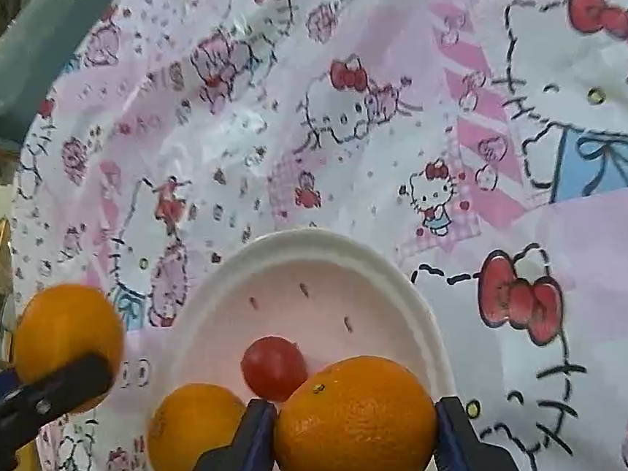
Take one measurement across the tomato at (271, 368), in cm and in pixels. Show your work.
True size: about 3.1 cm
Endpoints: (251, 389), (295, 345)
Size in pixels = sqrt((295 - 251)^2 + (389 - 345)^2) = 62 px
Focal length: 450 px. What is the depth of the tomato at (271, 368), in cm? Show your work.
Depth = focal length * true size / size in pixels = 450 * 3.1 / 62 = 22.5 cm
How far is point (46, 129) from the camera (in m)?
0.391
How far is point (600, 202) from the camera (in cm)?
15.9
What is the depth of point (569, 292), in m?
0.157
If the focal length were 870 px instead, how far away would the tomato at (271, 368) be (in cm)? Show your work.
Depth = focal length * true size / size in pixels = 870 * 3.1 / 62 = 43.5 cm
